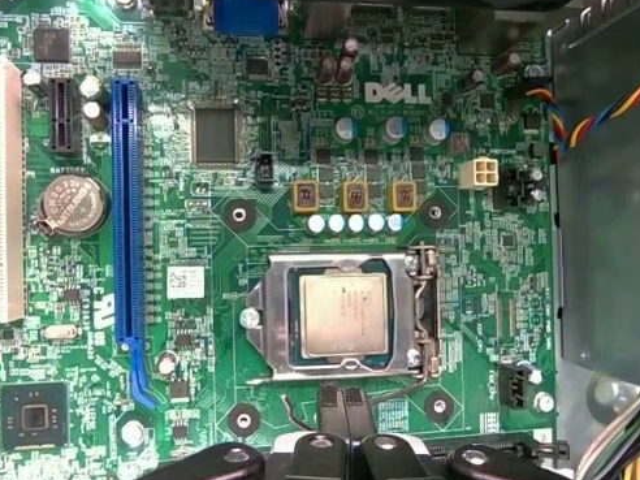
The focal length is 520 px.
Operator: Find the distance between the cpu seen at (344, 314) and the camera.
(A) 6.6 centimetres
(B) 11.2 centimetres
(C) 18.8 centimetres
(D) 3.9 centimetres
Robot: C
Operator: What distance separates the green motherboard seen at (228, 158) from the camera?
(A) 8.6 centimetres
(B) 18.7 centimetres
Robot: B
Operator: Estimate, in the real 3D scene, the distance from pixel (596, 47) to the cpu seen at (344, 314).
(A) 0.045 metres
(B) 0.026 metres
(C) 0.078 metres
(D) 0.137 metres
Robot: D
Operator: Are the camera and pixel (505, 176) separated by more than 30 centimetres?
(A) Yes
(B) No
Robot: B
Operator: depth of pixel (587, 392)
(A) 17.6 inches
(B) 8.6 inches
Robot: B
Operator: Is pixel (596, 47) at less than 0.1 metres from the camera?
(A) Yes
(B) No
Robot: B
